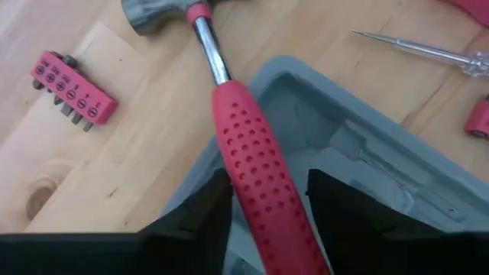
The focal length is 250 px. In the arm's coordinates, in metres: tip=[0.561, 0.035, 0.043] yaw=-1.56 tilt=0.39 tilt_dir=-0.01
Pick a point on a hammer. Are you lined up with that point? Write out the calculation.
Hammer: at (247, 156)
Spot straight below the gripper: (269, 182)
Gap right in the picture: about -0.010 m
Gap up in the picture: about 0.012 m
Picture right, in the arm's axes = (cos(yaw), sin(yaw)) = (cos(-1.56), sin(-1.56)) = (0.011, -1.000)
Picture up, in the arm's axes = (-sin(yaw), cos(yaw)) = (1.000, 0.011)
Move = gap right * picture right + gap up * picture up = -0.010 * (0.011, -1.000) + 0.012 * (1.000, 0.011) = (0.012, 0.010) m
New position = tip + move = (0.561, 0.035) + (0.012, 0.010) = (0.573, 0.045) m
Length of the move = sqrt(0.012^2 + 0.010^2) = 0.016 m
Lined up (within 0.02 m)? 0.016 < 0.02, so yes
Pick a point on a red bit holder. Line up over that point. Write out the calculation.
Red bit holder: at (73, 87)
Spot straight below the gripper: (269, 182)
Gap right in the picture: about -0.108 m
Gap up in the picture: about 0.050 m
Picture right, in the arm's axes = (cos(yaw), sin(yaw)) = (cos(-1.56), sin(-1.56)) = (0.011, -1.000)
Picture up, in the arm's axes = (-sin(yaw), cos(yaw)) = (1.000, 0.011)
Move = gap right * picture right + gap up * picture up = -0.108 * (0.011, -1.000) + 0.050 * (1.000, 0.011) = (0.049, 0.109) m
New position = tip + move = (0.561, 0.035) + (0.049, 0.109) = (0.610, 0.144) m
Length of the move = sqrt(0.049^2 + 0.109^2) = 0.120 m
Lined up before the move (within 0.02 m)? 0.120 >= 0.02, so no
